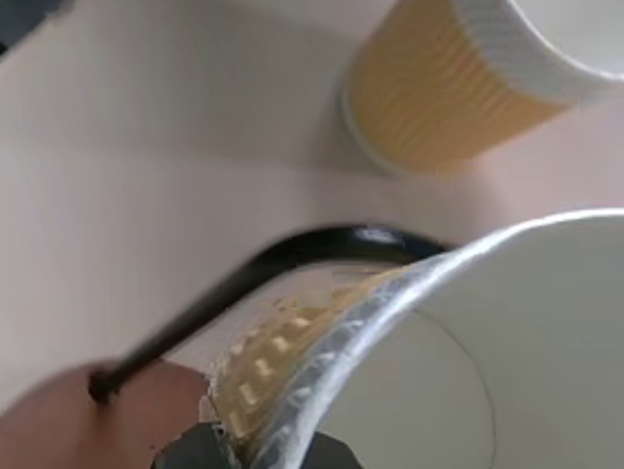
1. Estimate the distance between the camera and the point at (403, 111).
Estimated at 298 mm.
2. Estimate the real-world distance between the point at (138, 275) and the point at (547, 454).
Roughly 145 mm.
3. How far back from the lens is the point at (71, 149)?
Its depth is about 261 mm.
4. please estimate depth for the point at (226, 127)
Depth: 295 mm.
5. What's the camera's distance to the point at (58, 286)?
That's 242 mm.
